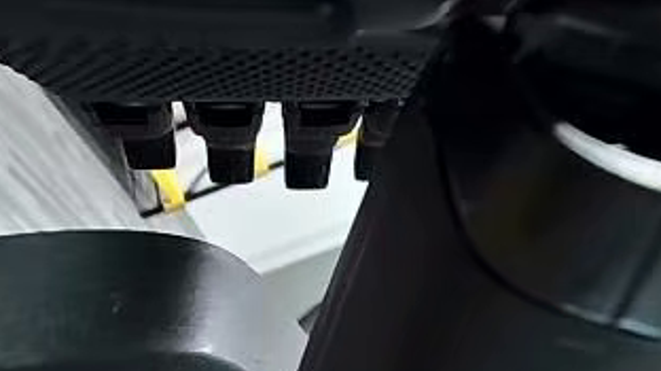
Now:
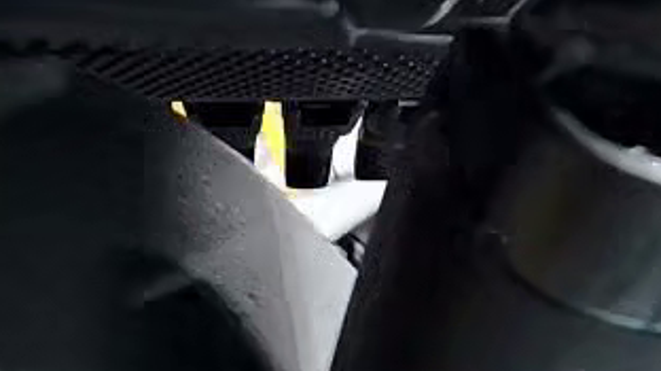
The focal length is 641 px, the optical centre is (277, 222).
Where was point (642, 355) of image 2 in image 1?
on the gripper
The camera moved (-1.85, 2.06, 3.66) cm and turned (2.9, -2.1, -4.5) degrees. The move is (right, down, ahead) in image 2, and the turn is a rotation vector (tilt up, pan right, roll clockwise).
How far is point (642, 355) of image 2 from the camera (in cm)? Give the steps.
In image 1: it moves with the camera, so can't triangulate
Depth by eye ≈ 6.0 cm
